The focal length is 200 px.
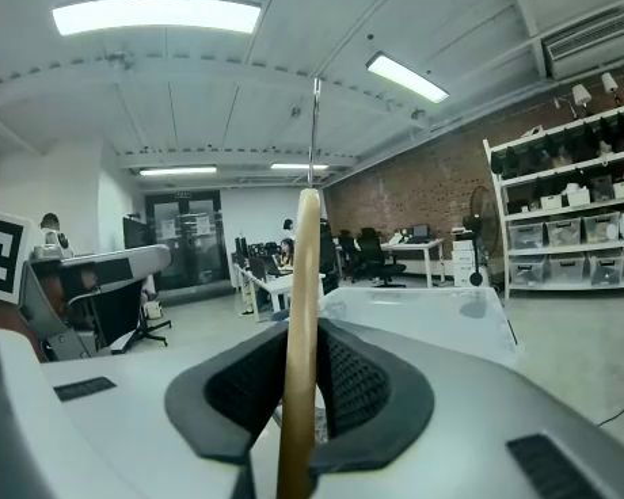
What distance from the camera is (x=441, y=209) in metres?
3.226

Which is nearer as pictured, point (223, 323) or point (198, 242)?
point (223, 323)

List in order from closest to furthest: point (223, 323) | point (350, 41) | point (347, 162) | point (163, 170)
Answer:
point (350, 41) → point (163, 170) → point (223, 323) → point (347, 162)

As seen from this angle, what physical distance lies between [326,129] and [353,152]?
1435mm

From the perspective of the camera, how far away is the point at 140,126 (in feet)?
6.136

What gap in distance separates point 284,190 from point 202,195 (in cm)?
222.2

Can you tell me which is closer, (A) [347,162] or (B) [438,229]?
(B) [438,229]

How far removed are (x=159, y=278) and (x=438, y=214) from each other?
6198 mm

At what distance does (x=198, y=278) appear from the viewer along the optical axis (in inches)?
187.69

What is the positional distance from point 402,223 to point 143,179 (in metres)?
5.559

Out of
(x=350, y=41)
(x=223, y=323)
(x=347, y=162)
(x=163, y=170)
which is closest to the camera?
(x=350, y=41)

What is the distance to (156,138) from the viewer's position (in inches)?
89.16

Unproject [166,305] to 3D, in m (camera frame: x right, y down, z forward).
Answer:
(-3.281, 1.371, 4.059)

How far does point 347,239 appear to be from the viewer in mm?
4328

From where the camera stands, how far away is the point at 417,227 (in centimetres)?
339.2

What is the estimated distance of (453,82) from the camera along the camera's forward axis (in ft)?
6.103

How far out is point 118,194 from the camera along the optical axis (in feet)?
8.147

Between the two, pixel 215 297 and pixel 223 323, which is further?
pixel 215 297

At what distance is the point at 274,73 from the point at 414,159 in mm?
2978

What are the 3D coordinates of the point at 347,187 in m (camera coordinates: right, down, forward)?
(0.950, -1.599, 5.138)

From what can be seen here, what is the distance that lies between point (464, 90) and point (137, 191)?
6.301 m

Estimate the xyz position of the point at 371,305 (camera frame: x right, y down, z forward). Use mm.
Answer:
(254, 246, 872)

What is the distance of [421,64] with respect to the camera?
1.594 m
